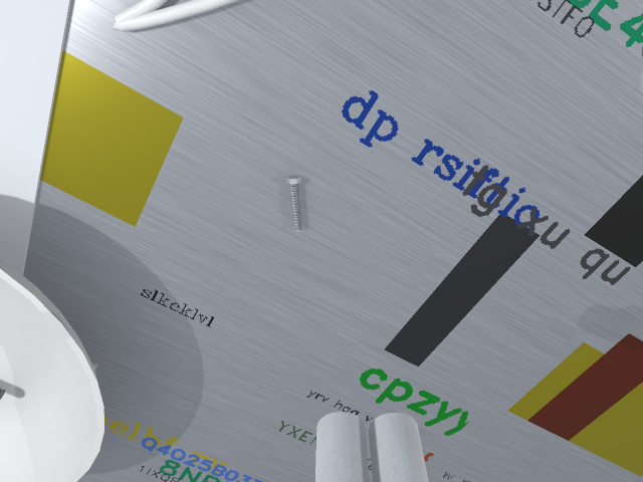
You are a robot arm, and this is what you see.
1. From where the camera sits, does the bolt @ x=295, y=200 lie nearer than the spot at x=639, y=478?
yes
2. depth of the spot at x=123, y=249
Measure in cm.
around 20.0 cm
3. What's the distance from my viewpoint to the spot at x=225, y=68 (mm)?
around 164 mm
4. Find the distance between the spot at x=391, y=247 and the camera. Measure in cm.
around 19.5 cm
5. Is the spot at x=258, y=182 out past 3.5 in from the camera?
yes
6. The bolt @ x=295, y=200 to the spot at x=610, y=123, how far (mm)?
around 120 mm
